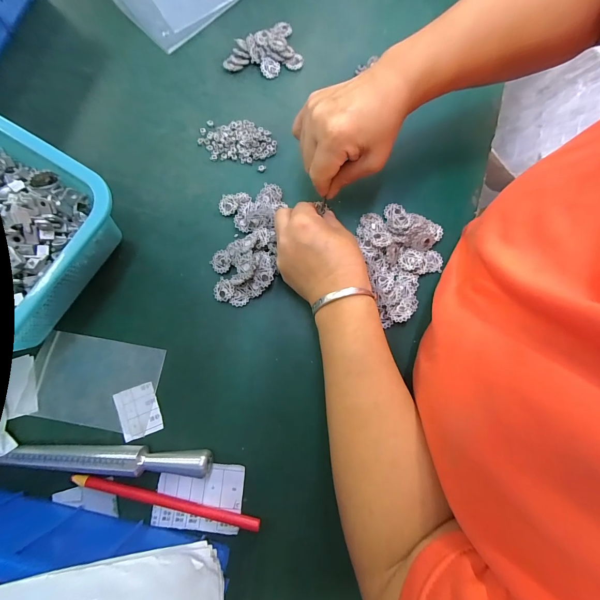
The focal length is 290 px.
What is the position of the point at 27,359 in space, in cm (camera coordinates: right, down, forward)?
(-26.6, 5.8, 28.2)

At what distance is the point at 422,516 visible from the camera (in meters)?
0.168

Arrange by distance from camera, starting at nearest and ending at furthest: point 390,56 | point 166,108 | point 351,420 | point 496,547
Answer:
point 496,547
point 351,420
point 390,56
point 166,108

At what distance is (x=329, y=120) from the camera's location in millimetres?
230

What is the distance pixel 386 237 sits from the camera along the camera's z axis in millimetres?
289

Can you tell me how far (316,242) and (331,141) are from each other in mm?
81

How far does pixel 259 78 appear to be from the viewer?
14.13 inches

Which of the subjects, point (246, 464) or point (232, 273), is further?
point (232, 273)

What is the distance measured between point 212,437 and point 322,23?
506 mm

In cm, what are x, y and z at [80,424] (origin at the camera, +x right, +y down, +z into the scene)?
(-20.5, 11.6, 27.0)

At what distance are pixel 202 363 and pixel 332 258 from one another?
0.165 m

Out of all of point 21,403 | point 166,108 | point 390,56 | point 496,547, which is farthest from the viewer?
point 166,108

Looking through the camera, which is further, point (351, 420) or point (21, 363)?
point (21, 363)

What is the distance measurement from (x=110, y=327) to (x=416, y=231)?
32.1 centimetres

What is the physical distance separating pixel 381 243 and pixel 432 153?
15.7cm

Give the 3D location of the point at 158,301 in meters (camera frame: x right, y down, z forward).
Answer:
(-0.144, 0.002, 0.295)

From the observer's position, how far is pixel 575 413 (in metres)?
0.115

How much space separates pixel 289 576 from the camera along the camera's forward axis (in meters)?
0.242

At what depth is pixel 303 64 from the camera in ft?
1.178

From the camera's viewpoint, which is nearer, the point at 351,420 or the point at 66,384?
the point at 351,420

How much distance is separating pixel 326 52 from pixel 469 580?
19.54 inches

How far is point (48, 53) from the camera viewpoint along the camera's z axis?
366 millimetres

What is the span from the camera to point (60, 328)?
287mm
